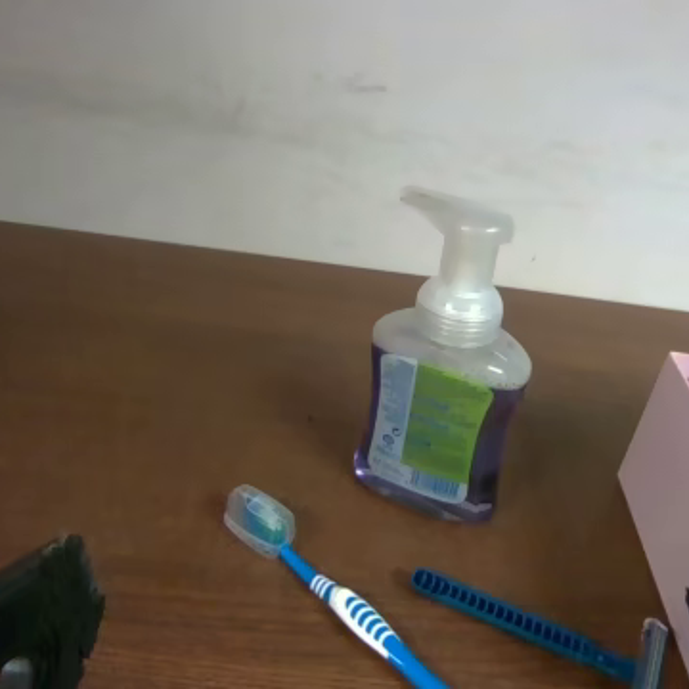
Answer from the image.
If this photo were cut into a left photo and a right photo, which one, right or left, would the bottle @ (448, 362) mostly be missing from? left
Cropping away the half of the image with the bottle @ (448, 362), which half would be kept, left or right? left
